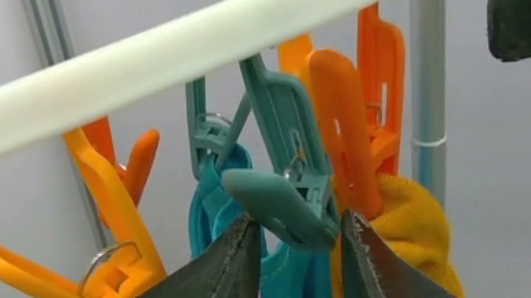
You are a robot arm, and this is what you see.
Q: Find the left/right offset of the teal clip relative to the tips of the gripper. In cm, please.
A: 0.5 left
